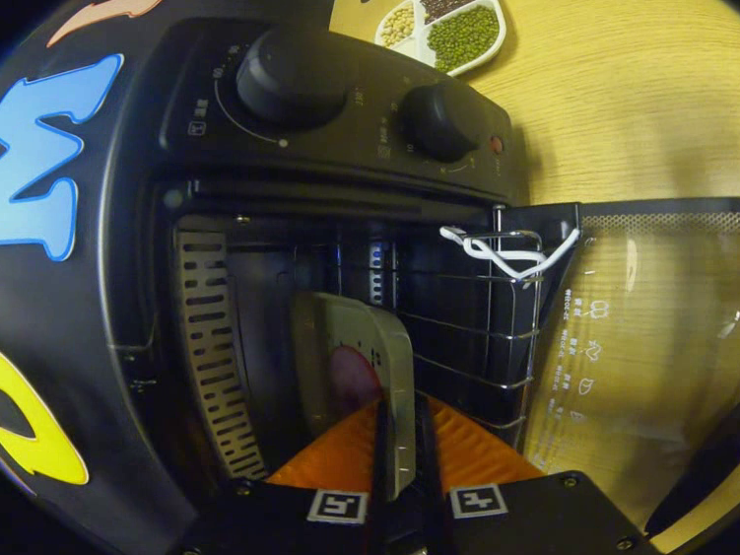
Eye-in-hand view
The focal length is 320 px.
Of point (306, 68) and the black electric oven at (353, 110), is the latter farther from the camera? Write 1 for yes and 0 for no. Answer: 1
Can you tell me whether point (208, 79) or point (422, 225) is closer to the camera? Reply in plain English. Answer: That would be point (208, 79).
Could you check if point (610, 337) is closer to the camera than 9.7 cm? Write 1 for yes and 0 for no. Answer: 0
What's the distance from my viewpoint to point (566, 131)? Reply in plain English. Answer: I'd say 13.3 cm.
i need the depth for point (366, 168)
Reply in plain English. Answer: 9.6 cm, roughly.
